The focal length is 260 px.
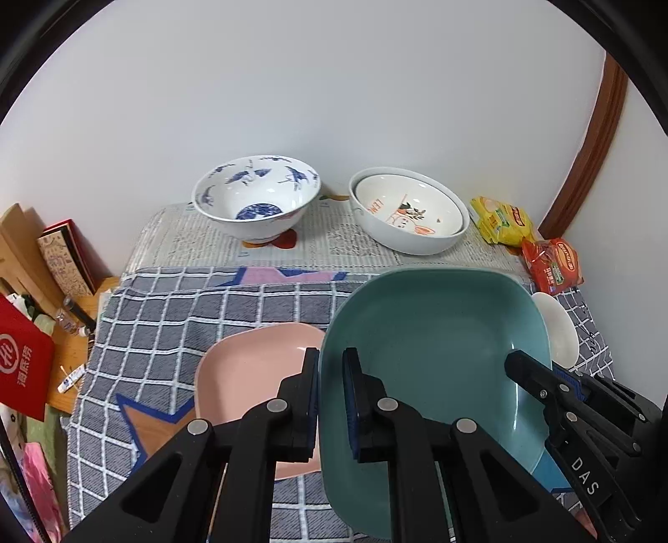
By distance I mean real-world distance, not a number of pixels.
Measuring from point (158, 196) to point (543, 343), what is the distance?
59.1cm

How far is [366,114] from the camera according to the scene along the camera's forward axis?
13.77 inches

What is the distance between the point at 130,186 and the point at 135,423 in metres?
0.438

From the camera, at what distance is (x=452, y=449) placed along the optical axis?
0.200 feet

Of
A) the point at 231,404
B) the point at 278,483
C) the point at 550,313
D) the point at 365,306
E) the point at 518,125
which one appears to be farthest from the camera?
the point at 518,125

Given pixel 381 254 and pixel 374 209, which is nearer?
pixel 381 254

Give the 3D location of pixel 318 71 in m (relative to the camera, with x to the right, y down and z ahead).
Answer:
(-0.018, -0.332, 0.284)

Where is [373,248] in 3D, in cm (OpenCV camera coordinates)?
(6.5, -6.3, 38.1)

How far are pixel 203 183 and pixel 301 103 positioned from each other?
0.197m

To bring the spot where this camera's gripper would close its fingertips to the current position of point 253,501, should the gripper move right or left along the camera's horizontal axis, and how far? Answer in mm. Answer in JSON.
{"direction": "left", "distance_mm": 17}

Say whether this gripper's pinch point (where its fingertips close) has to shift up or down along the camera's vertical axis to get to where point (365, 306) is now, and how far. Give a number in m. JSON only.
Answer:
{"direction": "up", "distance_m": 0.027}

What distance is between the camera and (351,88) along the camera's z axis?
311 mm

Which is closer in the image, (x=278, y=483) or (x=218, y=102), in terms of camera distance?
(x=278, y=483)

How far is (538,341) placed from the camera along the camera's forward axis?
0.120 metres

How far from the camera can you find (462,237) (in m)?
0.429

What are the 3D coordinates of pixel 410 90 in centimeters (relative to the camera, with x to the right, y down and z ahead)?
(13.2, -33.0, 31.4)

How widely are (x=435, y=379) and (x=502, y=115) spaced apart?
0.525 m

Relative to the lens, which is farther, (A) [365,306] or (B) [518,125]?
(B) [518,125]

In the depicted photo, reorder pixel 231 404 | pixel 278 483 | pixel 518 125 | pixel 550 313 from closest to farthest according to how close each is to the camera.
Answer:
pixel 278 483, pixel 231 404, pixel 550 313, pixel 518 125

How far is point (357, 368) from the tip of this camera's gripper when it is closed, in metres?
0.032

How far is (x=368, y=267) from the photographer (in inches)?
14.07

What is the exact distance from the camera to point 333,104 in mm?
332

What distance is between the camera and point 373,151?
405 mm

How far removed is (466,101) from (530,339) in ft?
1.433

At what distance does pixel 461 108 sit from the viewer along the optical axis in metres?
0.333

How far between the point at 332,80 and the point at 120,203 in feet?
1.560

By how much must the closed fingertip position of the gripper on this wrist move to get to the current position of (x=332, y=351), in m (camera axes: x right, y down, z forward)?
(0.001, -0.006, -0.013)
